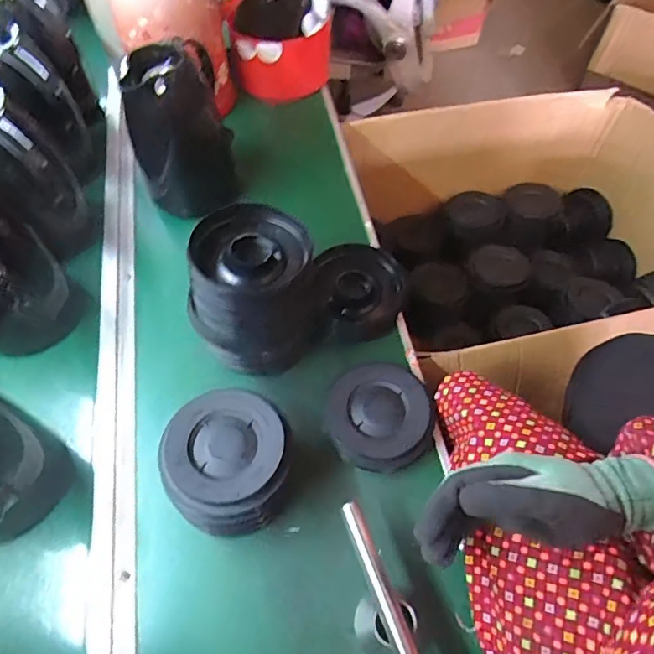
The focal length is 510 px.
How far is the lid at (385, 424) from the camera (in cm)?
55.9
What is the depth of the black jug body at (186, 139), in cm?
68.2
